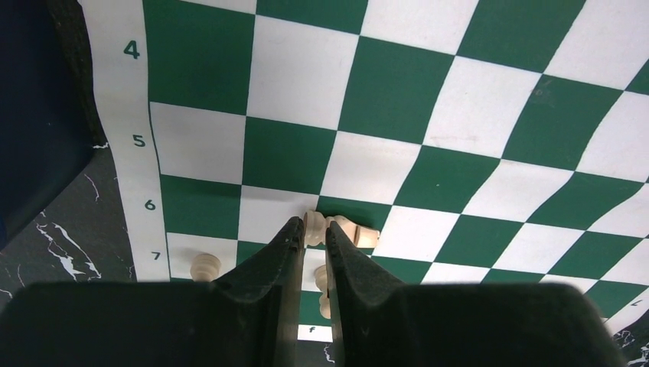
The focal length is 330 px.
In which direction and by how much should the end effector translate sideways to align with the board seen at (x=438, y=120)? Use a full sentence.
With respect to the gripper tips, the lateral displacement of the board seen at (x=438, y=120) is 52 mm right.
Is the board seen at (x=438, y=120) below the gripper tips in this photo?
No.
